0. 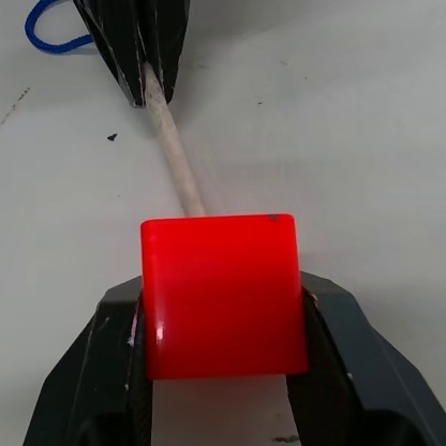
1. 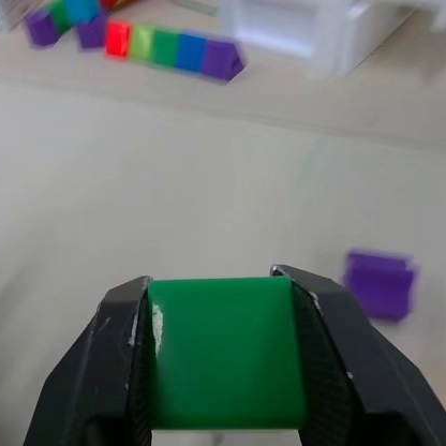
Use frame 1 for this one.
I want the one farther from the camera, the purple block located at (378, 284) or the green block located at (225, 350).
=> The purple block
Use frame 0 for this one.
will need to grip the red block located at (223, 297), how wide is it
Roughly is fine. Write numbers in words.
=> Twenty-eight millimetres
